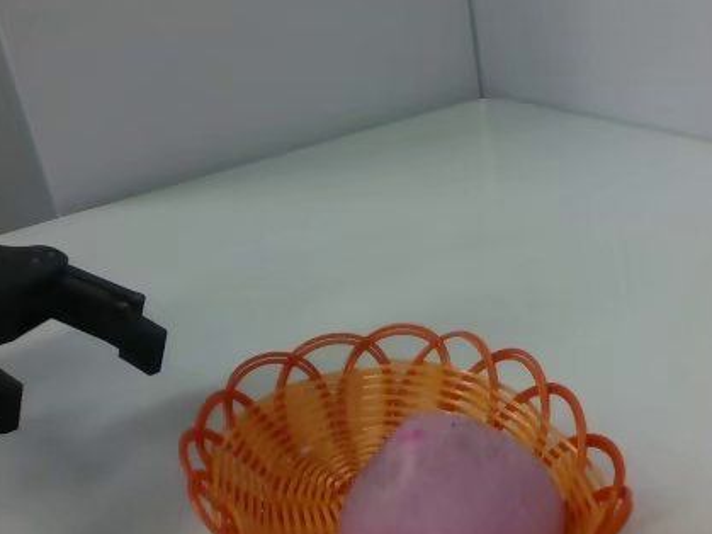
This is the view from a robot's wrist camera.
* **more distant of point (235, 58) / point (685, 453):** Point (235, 58)
* **nearer of point (570, 393) and point (495, 259):** Point (570, 393)
* **camera depth of point (502, 17):** 89.1 cm
* **point (169, 315) distance to camera:** 58.1 cm
* **point (709, 257) z-depth:** 52.3 cm
* **range point (502, 17) to point (685, 453):** 59.3 cm
